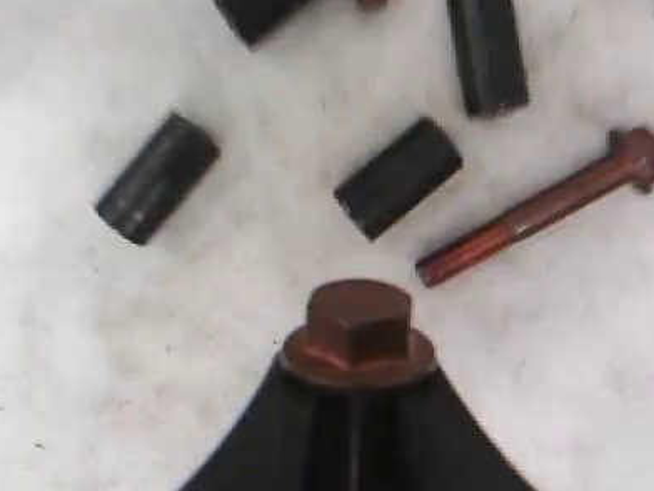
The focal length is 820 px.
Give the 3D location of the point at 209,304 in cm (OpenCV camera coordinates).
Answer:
(-4.0, 2.0, 28.3)

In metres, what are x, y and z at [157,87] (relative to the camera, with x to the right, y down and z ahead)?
(-0.059, -0.055, 0.284)

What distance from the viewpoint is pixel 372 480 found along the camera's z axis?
0.110 meters

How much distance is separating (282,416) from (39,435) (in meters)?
0.211

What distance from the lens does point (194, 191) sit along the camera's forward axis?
28.4 cm

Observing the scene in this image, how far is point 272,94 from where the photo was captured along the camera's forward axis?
284 mm

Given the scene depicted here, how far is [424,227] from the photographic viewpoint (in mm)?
283

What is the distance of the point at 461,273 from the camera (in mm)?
282

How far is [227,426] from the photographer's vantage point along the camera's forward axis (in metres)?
0.281

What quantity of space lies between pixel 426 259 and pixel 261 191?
0.201 feet

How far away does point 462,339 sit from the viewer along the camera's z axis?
282 millimetres

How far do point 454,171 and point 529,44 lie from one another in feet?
0.185

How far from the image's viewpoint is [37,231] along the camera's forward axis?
0.930ft

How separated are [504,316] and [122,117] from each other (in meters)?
0.148

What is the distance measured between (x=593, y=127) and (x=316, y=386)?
0.212 metres

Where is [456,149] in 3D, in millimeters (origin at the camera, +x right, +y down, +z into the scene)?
(43, -32, 268)

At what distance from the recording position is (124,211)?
0.856 ft

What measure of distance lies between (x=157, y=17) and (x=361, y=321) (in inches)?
8.27
